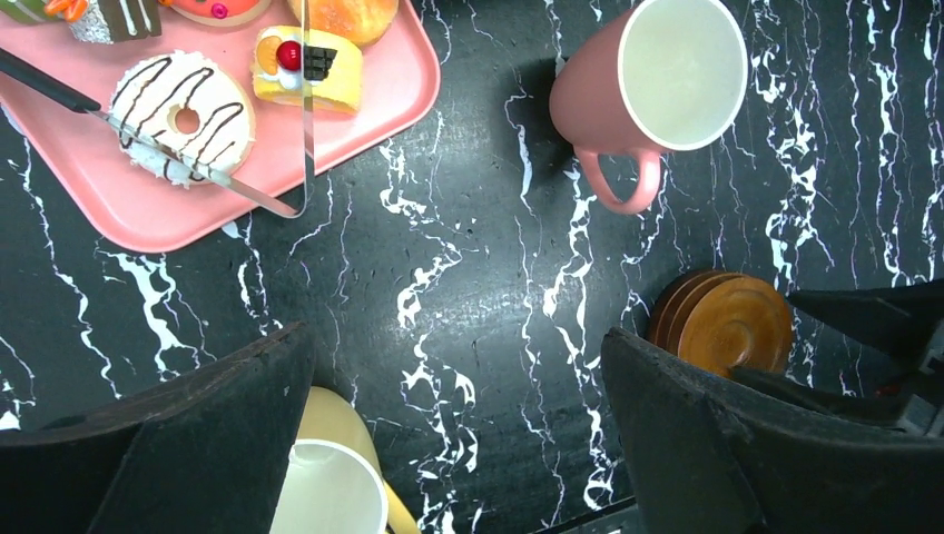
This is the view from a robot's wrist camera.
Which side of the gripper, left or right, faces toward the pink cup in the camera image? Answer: Right
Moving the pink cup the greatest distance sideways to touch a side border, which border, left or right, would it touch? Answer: Left
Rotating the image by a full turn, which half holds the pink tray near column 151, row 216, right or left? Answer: Left
